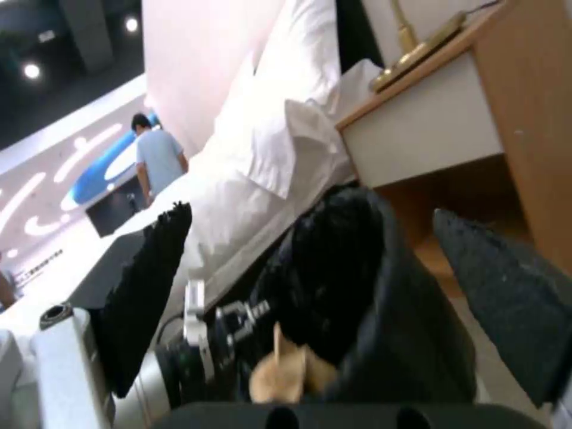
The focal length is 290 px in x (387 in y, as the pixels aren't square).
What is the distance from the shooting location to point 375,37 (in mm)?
1015

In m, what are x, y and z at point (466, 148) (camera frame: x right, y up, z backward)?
(0.340, 0.095, -0.545)

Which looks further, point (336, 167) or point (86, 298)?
point (336, 167)

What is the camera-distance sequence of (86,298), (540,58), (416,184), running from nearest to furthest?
(86,298), (540,58), (416,184)

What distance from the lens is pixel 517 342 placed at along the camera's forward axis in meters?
0.08

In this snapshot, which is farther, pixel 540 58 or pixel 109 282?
pixel 540 58

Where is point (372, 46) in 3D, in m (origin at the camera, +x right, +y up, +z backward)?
(0.305, 0.457, -1.037)

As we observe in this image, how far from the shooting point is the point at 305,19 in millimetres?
1001

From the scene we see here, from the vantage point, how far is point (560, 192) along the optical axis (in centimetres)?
55.5

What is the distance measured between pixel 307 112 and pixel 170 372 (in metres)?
0.56

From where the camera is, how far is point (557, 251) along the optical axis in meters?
0.54

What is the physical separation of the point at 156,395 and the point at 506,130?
62.3 centimetres

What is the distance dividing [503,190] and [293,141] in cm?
63.2

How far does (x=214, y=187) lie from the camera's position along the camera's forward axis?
2.336 ft

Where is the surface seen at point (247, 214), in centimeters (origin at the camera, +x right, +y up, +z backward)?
(-9.9, 0.2, -72.5)

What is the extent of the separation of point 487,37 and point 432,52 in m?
0.12

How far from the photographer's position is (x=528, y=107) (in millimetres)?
529

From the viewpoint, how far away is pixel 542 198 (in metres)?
0.53

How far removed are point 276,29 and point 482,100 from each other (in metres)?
0.82

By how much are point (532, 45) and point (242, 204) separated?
25.22 inches

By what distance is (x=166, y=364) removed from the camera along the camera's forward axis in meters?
0.35

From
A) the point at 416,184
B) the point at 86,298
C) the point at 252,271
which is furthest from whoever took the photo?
the point at 416,184

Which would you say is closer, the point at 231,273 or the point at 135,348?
the point at 135,348
